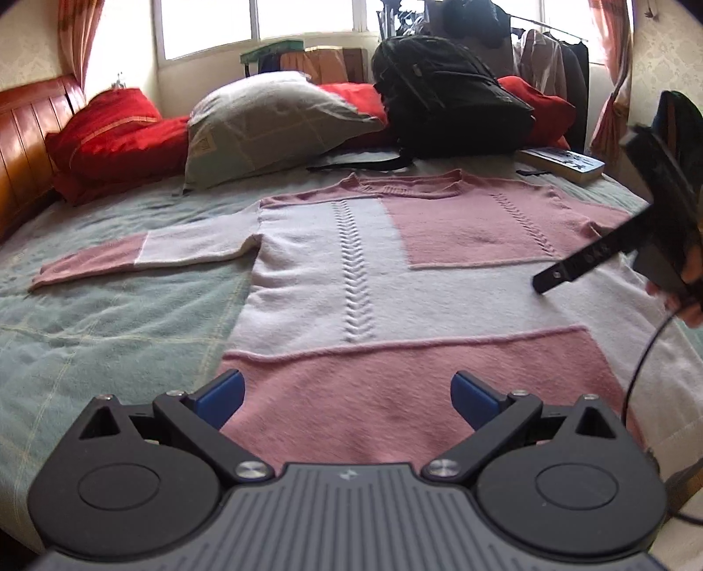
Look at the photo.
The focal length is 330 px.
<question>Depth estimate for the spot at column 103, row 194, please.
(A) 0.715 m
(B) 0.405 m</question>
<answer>A</answer>
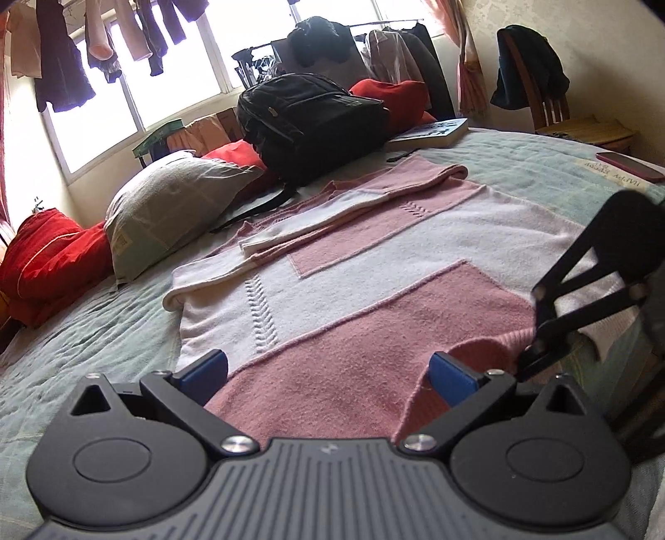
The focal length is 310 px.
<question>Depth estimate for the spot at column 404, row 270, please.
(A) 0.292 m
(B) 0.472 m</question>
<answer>A</answer>
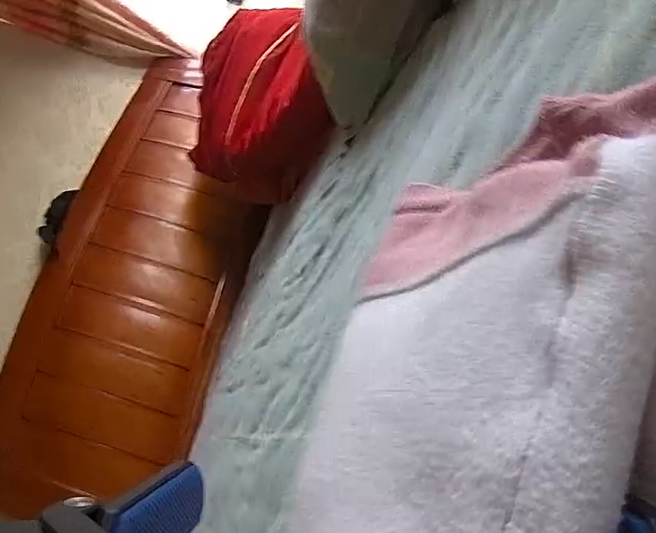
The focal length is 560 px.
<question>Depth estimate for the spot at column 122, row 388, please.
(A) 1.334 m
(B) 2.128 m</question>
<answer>A</answer>
